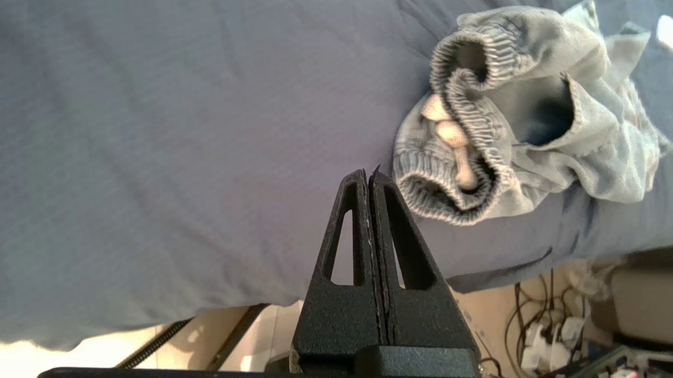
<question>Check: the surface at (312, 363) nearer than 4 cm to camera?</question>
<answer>No</answer>
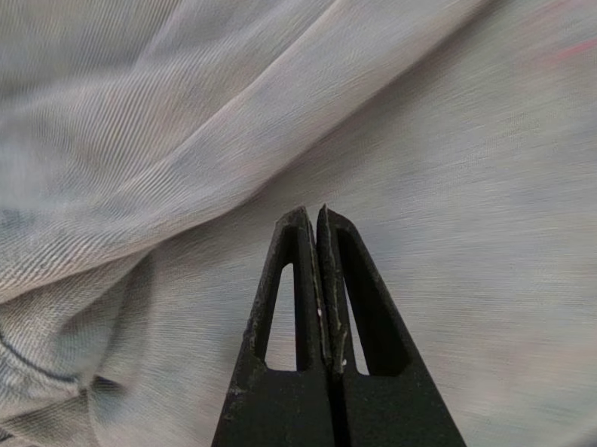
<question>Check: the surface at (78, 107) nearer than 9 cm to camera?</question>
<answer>No</answer>
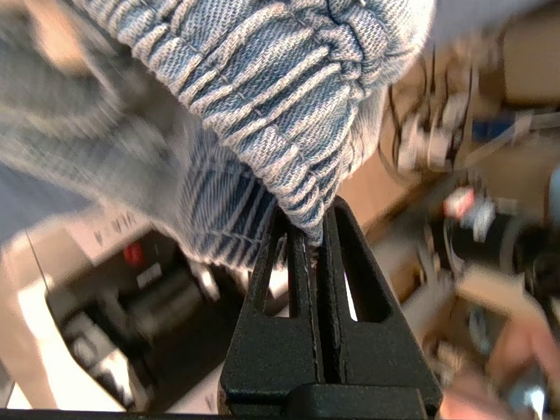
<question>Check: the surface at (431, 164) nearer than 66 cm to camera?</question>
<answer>No</answer>
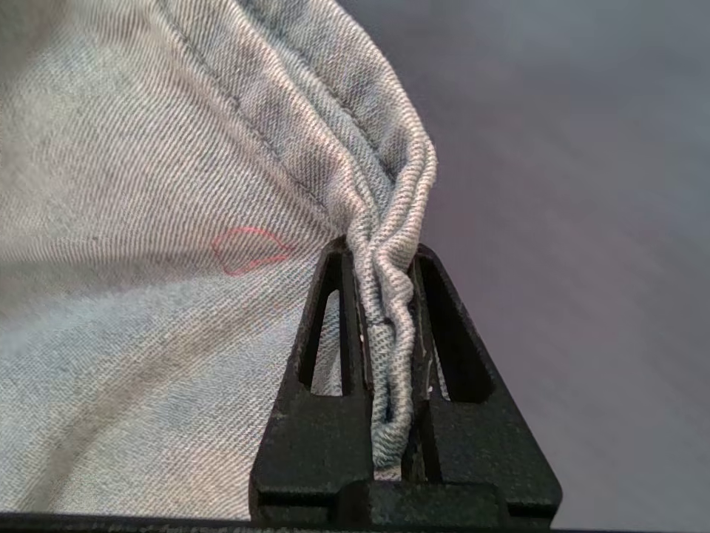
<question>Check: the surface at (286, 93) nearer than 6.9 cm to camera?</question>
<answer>No</answer>
